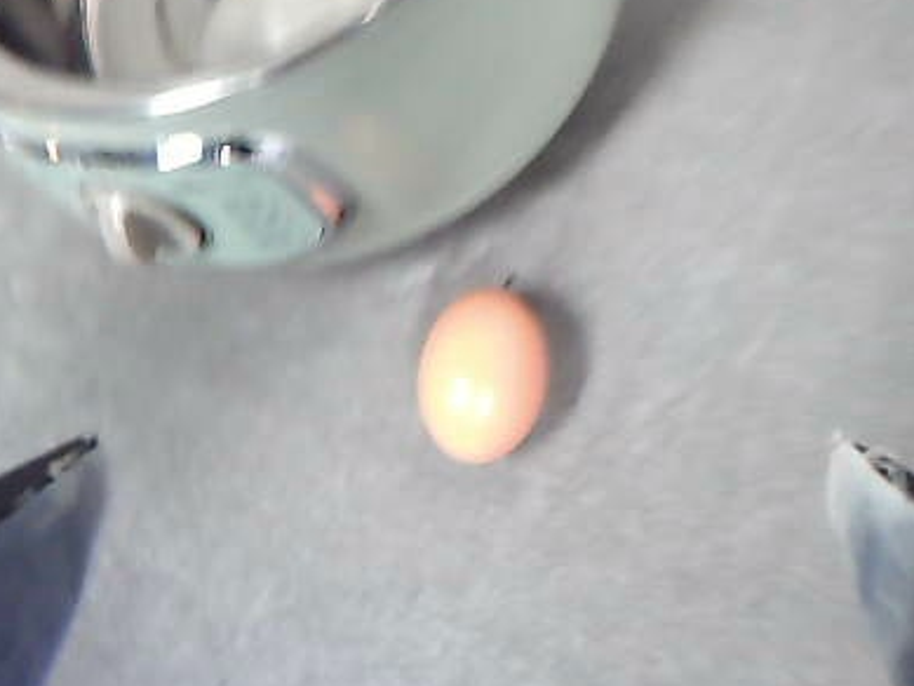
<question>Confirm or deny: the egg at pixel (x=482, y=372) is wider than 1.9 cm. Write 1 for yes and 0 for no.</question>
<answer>1</answer>
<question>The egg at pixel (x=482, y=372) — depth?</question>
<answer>~34.1 cm</answer>
